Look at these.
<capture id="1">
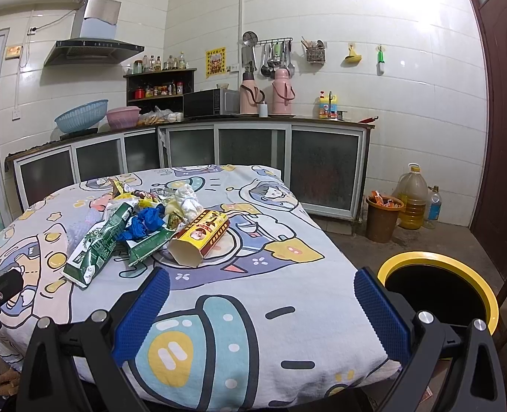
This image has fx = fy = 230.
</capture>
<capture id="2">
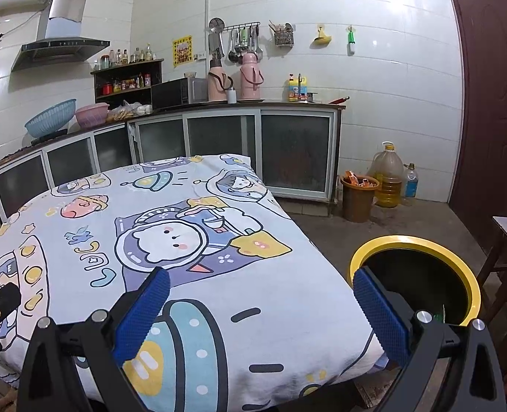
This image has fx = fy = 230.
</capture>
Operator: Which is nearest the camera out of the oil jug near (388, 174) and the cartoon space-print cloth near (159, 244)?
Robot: The cartoon space-print cloth, by the look of it.
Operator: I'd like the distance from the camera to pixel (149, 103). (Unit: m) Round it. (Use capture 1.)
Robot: Somewhere near 2.3 metres.
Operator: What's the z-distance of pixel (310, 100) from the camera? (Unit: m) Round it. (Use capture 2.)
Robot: I'd say 1.6 metres.
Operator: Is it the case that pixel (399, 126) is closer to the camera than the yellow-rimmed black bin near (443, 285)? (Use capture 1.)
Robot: no
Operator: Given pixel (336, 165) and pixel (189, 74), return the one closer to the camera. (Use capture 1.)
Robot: I'd say pixel (336, 165).
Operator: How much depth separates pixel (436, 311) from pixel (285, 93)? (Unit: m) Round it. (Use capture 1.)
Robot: 1.3 metres.
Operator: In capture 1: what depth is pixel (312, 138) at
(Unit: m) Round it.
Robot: That's 1.4 metres.
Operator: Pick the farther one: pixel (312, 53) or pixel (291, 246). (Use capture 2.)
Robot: Pixel (312, 53) sits farther back.
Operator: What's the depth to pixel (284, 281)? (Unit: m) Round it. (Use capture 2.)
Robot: It's roughly 0.3 metres from the lens.
